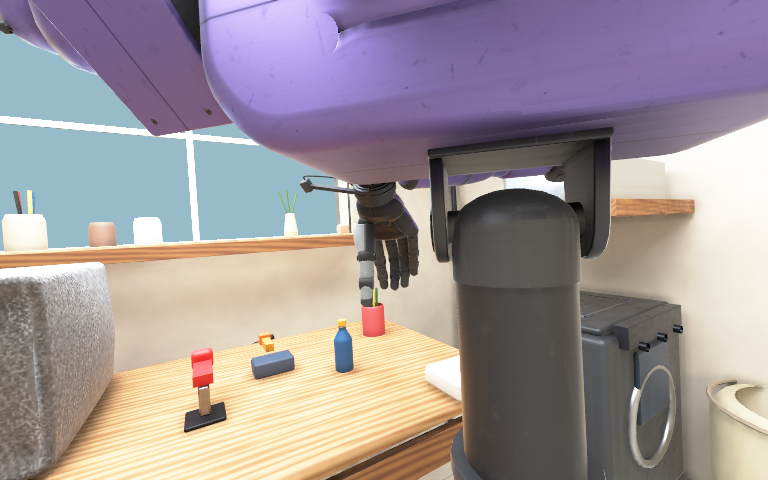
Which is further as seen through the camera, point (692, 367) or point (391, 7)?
point (692, 367)

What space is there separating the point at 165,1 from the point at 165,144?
5.468 feet

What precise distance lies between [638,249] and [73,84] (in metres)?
2.87

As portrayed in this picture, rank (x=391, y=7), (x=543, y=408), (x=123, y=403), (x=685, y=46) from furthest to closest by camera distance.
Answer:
(x=123, y=403)
(x=543, y=408)
(x=391, y=7)
(x=685, y=46)

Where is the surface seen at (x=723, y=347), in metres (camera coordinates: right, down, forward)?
(1.502, 0.476, 1.385)

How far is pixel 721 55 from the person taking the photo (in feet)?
0.55

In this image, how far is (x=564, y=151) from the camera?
0.864ft

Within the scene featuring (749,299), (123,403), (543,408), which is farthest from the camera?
(749,299)

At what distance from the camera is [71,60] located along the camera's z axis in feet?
1.22

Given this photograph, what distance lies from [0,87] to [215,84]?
191.0 cm

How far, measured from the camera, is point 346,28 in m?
0.22

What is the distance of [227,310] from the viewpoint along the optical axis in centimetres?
179.6

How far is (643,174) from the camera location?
133.3 cm

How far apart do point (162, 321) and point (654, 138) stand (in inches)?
79.61

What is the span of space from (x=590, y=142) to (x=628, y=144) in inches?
2.83

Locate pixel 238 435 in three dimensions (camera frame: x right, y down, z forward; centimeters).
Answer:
(-36.5, 49.1, 78.6)

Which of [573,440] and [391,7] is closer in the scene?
[391,7]

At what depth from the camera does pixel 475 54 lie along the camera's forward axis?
19.8cm

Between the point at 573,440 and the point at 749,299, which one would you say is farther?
the point at 749,299

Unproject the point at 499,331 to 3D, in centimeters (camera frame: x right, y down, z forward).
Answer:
(9.1, 7.2, 24.7)

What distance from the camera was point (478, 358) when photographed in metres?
0.26

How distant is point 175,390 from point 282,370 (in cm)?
34.3

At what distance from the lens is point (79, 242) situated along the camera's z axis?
56.99 inches
